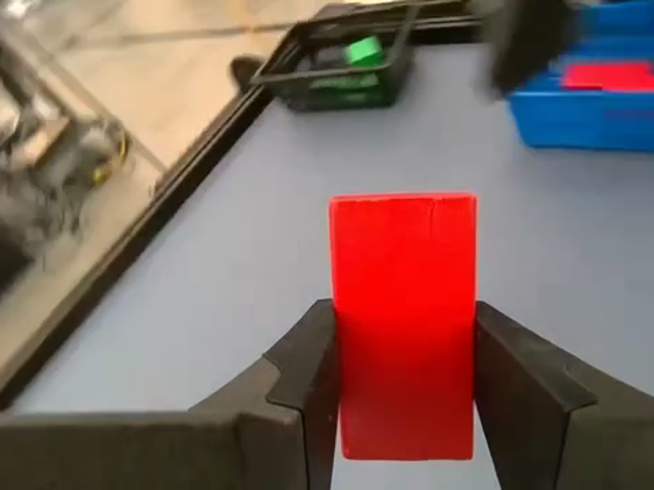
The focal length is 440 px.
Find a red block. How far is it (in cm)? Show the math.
Location: (403, 233)
Edge pixels: (402, 195), (402, 459)
Apparent span = 459 - 195 = 264 px
True span ~ 5.9 cm
Depth = focal length * true span / apparent span = 440 * 5.9 / 264 = 9.8 cm
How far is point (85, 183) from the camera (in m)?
2.399
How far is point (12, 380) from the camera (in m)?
0.353
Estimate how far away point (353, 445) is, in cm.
10.0
